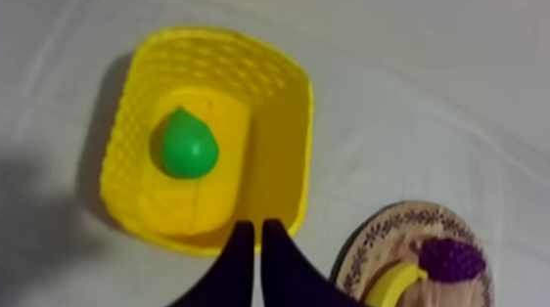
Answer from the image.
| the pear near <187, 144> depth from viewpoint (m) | 0.396 |
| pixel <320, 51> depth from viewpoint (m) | 0.578 |
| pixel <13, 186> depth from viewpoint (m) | 0.364 |
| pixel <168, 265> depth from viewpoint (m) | 0.405 |
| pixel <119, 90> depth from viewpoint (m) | 0.447 |
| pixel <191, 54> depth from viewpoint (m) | 0.417 |
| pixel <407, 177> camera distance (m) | 0.563 |
